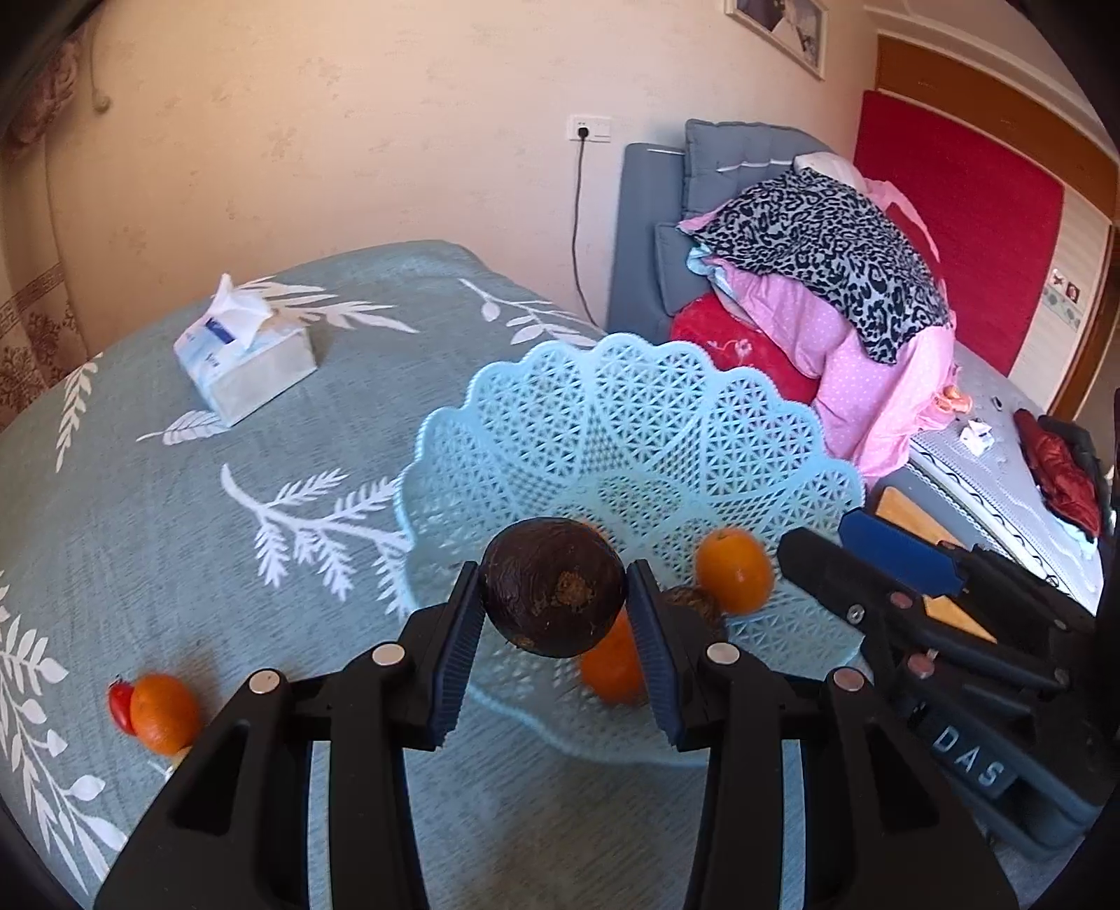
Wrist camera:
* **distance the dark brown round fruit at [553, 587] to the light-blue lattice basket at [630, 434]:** 15.9 cm.
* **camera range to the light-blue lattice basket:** 25.1 cm.
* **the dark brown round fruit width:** 3.9 cm.
